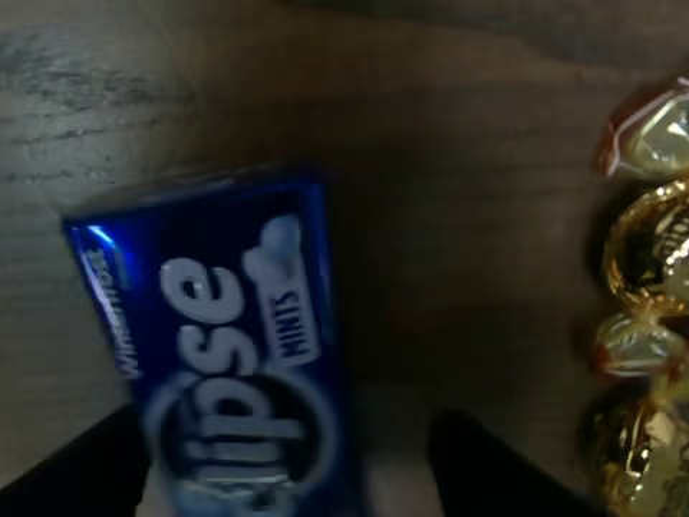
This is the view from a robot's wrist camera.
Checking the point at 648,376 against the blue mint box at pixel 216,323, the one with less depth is the blue mint box at pixel 216,323.
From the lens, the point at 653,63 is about 9.1 cm away.
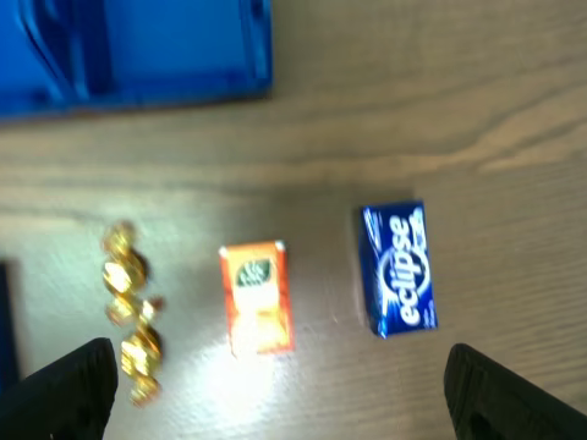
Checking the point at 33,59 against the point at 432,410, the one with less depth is the point at 33,59.
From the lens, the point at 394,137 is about 26.5 cm away.
